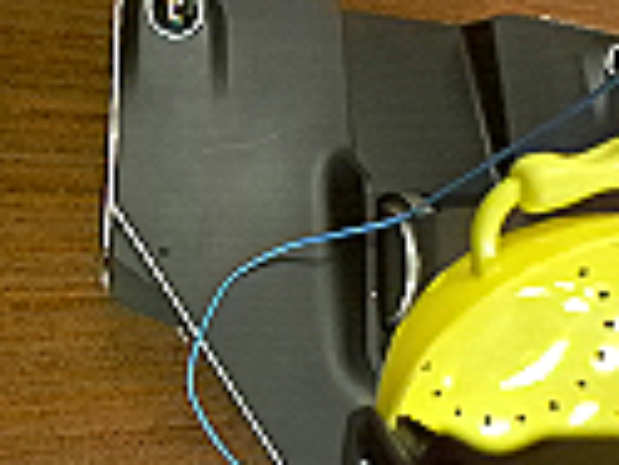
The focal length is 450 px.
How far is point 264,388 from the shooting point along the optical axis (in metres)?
0.376

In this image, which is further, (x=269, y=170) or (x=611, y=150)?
(x=269, y=170)

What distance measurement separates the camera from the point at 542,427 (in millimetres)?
160

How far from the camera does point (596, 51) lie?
0.582 metres

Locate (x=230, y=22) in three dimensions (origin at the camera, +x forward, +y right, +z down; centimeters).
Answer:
(45.1, -8.0, -21.3)

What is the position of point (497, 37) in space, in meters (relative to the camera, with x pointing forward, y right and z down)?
(0.546, 0.226, -0.236)

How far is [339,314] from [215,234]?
0.428ft

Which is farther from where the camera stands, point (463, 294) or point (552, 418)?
point (552, 418)

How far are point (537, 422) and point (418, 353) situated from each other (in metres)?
0.069

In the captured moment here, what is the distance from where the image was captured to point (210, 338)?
0.374 meters

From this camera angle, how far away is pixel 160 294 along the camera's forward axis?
419mm

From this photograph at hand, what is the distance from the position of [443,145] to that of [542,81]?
0.493 feet

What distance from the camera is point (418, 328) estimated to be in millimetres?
132

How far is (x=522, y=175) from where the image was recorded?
0.127 m

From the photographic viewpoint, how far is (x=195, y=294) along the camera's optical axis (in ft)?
1.247

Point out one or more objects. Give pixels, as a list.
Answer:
- yellow-green bowl [581,353]

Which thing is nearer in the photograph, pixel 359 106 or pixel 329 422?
pixel 329 422

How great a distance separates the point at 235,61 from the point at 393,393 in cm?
39.2
